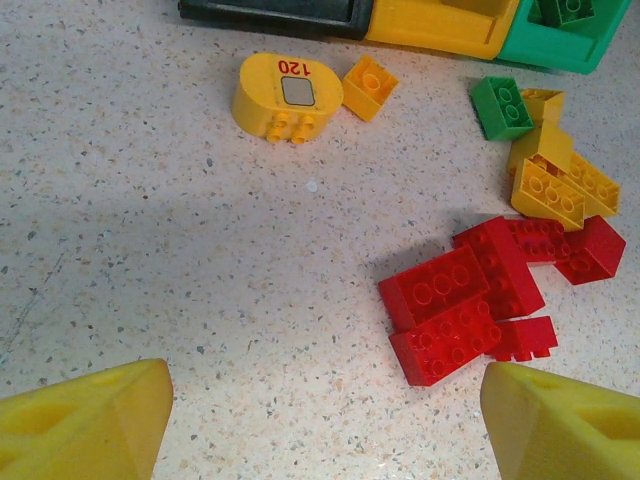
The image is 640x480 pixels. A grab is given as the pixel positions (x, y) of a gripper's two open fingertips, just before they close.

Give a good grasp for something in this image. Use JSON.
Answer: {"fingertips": [[434, 238], [472, 377]]}

